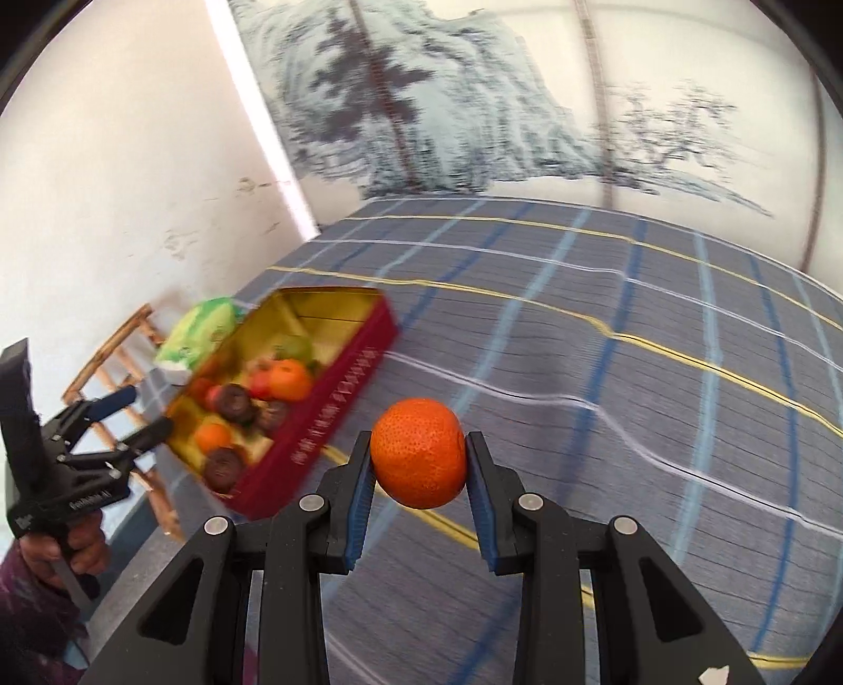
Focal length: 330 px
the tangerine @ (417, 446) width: 31mm
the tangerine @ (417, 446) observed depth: 98mm
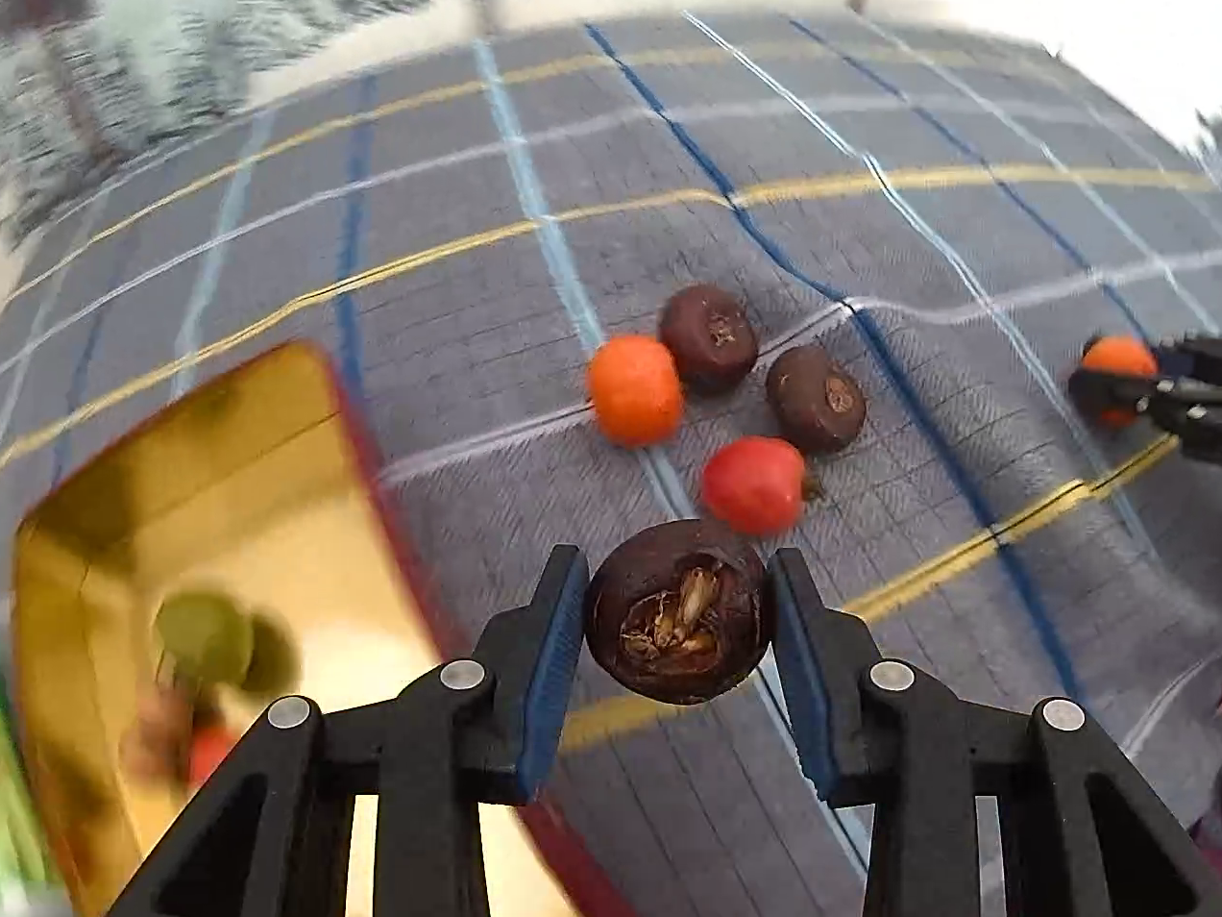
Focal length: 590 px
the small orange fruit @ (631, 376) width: 30mm
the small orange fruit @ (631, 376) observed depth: 193mm
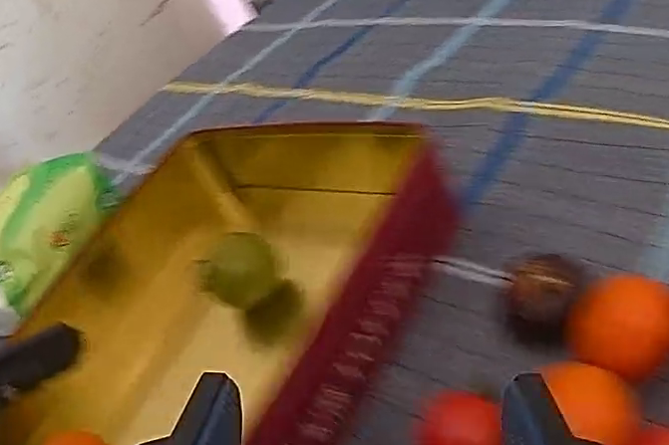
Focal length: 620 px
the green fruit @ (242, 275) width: 36mm
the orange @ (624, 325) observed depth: 181mm
